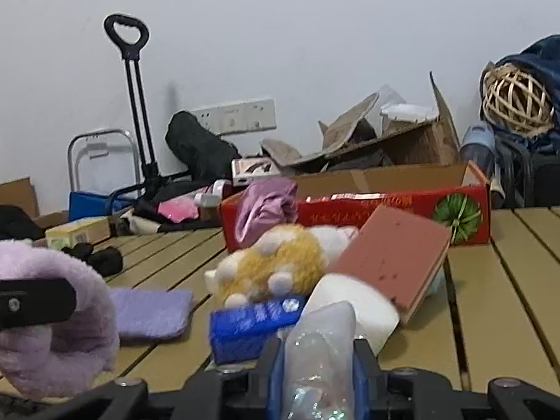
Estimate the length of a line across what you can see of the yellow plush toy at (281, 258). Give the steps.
Actual span ≈ 5.6 cm
Edges: (276, 226), (287, 294)
Span in pixels = √((287 − 276)² + (294 − 226)²) = 69 px
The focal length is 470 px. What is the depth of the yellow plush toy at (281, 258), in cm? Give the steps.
Distance from the camera = focal length × actual span / span in pixels = 470 × 5.6 / 69 = 38.1 cm
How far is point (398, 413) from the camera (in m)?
0.091
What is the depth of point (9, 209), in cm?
128.8
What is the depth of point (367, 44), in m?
1.232
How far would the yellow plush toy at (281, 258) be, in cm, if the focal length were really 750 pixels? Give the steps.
Distance from the camera = focal length × actual span / span in pixels = 750 × 5.6 / 69 = 60.9 cm
